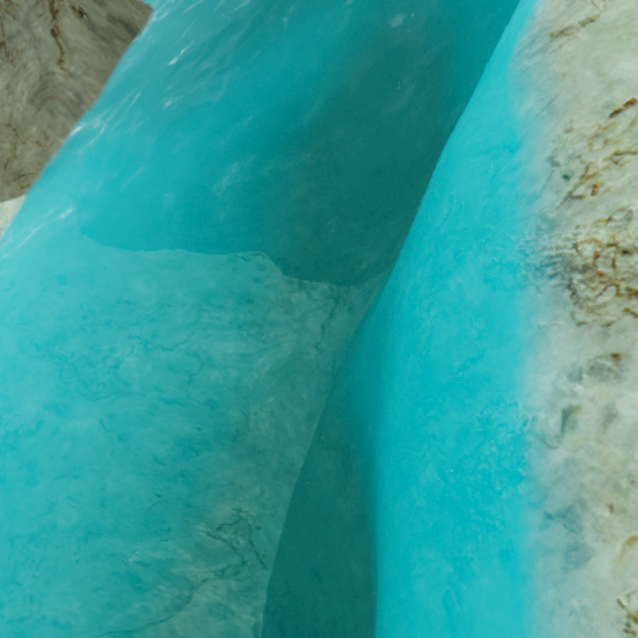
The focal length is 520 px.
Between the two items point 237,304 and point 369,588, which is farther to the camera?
point 237,304

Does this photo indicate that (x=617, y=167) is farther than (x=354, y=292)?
No

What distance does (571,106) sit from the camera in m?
5.82

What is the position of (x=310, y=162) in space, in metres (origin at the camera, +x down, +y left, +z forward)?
(-4.54, 0.15, 16.04)

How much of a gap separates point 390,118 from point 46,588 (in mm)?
14665

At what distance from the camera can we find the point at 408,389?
6.44 metres

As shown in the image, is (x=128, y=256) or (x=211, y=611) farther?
(x=128, y=256)

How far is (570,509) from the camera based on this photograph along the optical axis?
4.02m

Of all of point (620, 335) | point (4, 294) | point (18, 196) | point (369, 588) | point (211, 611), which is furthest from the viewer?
point (18, 196)

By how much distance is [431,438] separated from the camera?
18.6 feet

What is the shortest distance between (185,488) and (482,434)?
8457 mm

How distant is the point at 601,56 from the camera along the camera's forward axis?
5.85 meters

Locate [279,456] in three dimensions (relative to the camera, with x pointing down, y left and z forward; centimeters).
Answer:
(325, 87, 1204)

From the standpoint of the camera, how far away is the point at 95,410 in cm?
1165

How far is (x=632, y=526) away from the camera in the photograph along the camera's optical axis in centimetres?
361

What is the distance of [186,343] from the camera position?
12.6 metres

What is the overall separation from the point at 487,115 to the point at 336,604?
398 inches

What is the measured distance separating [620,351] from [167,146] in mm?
13518

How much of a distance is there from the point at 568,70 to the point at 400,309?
11.9 ft

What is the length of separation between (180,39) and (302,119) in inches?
148

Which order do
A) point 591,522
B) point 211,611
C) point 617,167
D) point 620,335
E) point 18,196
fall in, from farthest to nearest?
point 18,196 → point 211,611 → point 617,167 → point 620,335 → point 591,522

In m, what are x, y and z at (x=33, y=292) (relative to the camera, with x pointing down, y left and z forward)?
(-0.53, 6.64, 12.97)

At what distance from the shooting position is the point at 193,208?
48.4 feet
